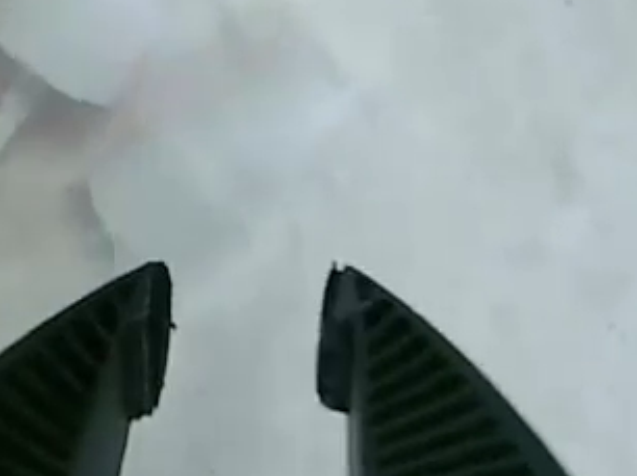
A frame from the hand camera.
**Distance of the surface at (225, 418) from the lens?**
17.2 cm

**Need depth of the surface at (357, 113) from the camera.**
15.4 cm

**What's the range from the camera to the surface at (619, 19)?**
15.0 cm

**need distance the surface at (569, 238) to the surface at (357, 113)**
4.1 cm

